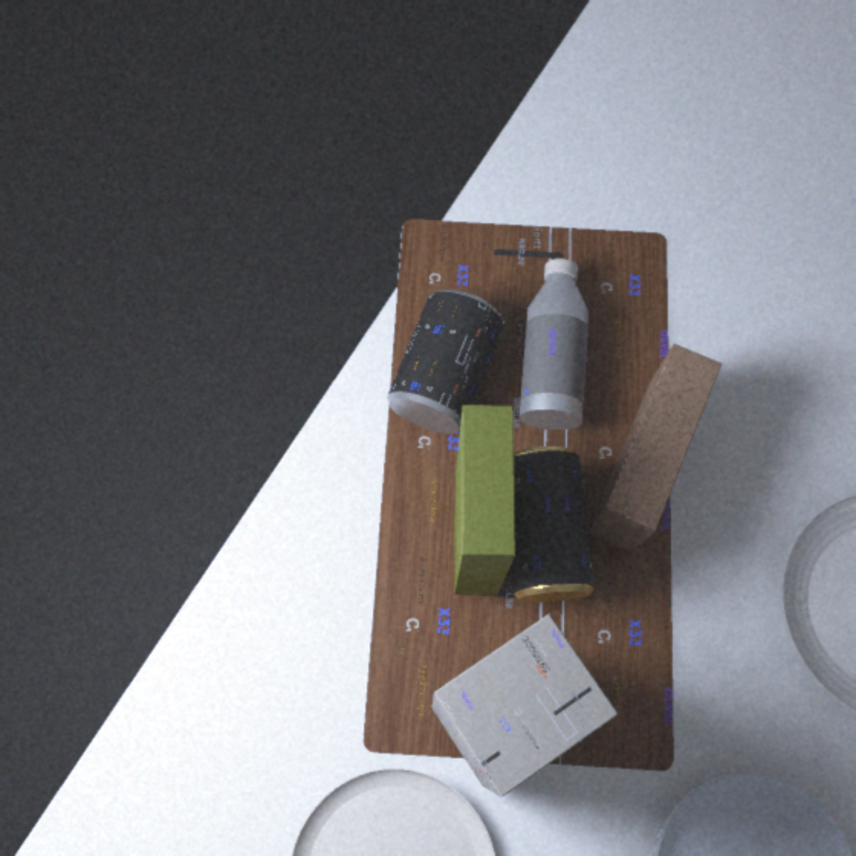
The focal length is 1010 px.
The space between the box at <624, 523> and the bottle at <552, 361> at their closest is 0.04 meters.
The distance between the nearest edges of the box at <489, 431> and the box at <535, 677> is 0.05 meters.
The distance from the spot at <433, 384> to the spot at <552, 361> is 0.11 meters.
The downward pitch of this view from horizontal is 72°.
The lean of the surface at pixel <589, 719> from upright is 90°.
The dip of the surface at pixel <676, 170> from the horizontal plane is 0°.
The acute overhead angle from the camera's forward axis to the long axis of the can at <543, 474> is 4°.
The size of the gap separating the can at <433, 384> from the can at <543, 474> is 0.05 meters.
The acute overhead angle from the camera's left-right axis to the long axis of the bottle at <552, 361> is 84°.
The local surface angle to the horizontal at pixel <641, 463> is 0°.
